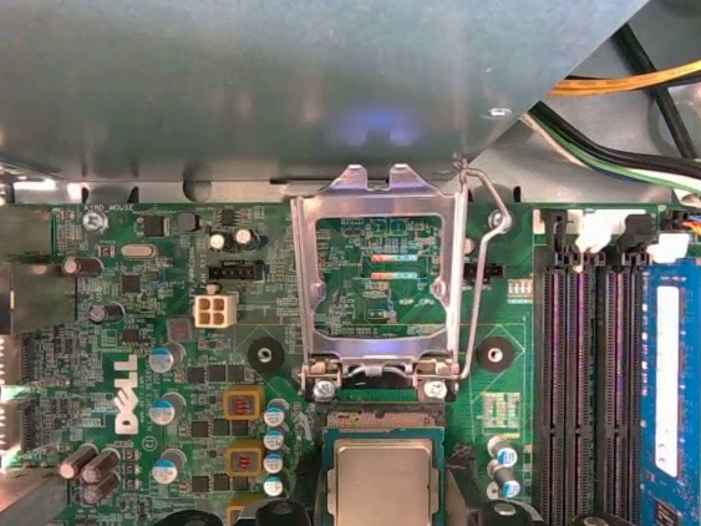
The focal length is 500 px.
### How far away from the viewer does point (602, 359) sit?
approx. 0.156 m

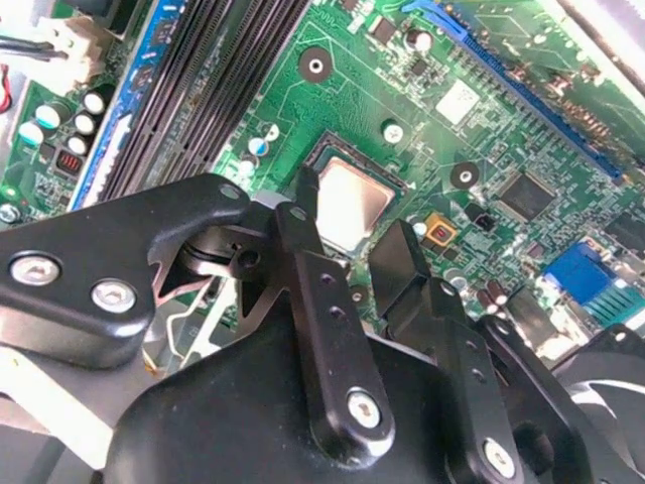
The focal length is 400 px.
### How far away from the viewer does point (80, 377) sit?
approx. 0.063 m

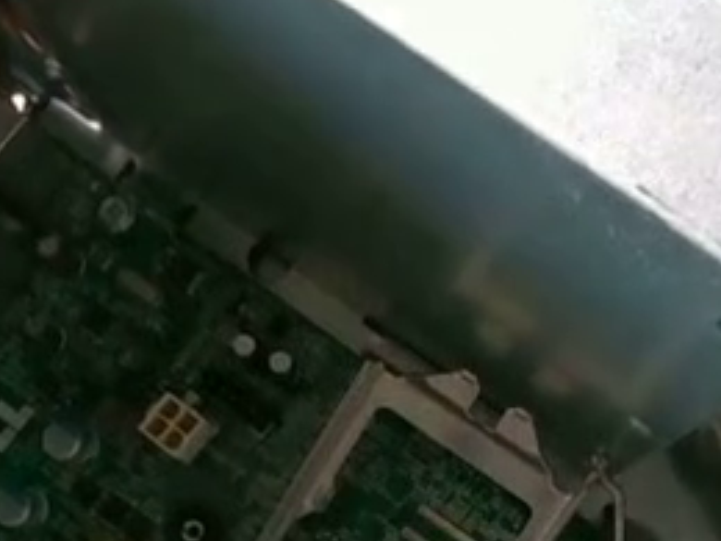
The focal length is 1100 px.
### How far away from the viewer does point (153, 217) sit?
approx. 0.246 m

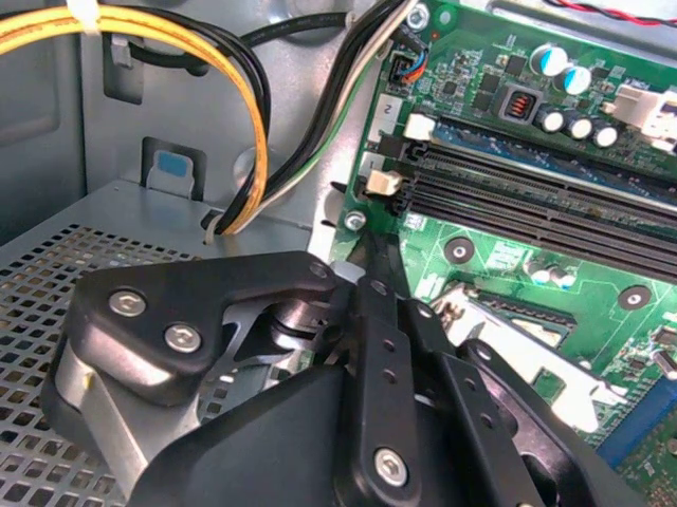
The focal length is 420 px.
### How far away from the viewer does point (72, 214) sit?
approx. 0.127 m

